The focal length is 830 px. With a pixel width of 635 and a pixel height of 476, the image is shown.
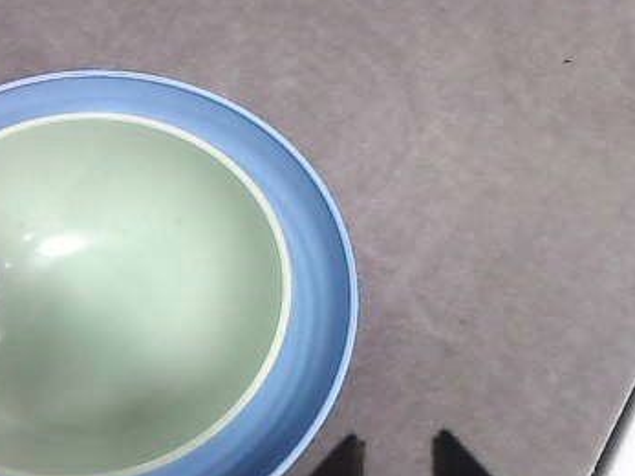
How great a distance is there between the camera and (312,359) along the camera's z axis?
33.8cm

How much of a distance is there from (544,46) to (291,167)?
163 millimetres

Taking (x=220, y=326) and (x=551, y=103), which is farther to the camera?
(x=551, y=103)

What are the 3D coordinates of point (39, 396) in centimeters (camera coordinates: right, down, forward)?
(-10.9, 6.3, 34.0)

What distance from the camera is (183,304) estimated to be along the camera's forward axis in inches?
14.07

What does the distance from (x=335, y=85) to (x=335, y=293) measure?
0.116 metres

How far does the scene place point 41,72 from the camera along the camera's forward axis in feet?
1.303

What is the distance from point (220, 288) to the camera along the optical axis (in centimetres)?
35.5

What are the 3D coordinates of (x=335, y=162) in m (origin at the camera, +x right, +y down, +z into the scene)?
(0.009, -0.036, 0.392)

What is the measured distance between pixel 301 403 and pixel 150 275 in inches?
3.40

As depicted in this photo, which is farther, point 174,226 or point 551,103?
point 551,103

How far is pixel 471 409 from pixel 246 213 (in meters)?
0.127

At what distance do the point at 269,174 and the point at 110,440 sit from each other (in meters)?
0.129

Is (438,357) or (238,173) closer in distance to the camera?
(238,173)

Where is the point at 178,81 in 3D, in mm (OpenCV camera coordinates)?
(-65, -74, 402)

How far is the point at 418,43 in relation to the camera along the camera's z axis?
42.5 centimetres

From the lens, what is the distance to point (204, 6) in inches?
16.52

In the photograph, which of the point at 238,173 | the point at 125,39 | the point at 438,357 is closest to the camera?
the point at 238,173

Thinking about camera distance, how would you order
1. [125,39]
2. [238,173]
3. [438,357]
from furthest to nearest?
[125,39]
[438,357]
[238,173]

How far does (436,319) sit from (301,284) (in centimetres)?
6.3

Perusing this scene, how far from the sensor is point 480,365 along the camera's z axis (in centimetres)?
36.0

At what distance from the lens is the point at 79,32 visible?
0.407 metres

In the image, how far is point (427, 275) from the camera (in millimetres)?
375
